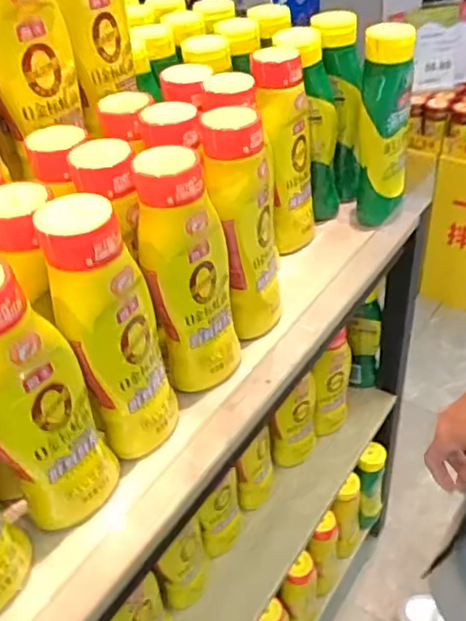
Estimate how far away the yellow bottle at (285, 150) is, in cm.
66.2
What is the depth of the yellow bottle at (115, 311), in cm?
44.8
